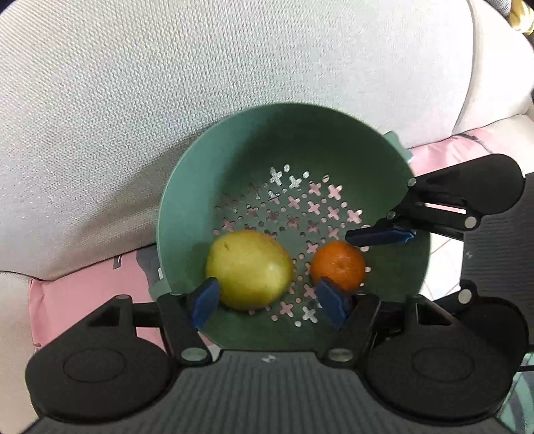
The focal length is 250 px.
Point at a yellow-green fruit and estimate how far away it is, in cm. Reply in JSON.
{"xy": [249, 269], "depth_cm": 16.8}
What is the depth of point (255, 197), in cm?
24.5
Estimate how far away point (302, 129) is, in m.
0.210
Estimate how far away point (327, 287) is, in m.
0.123
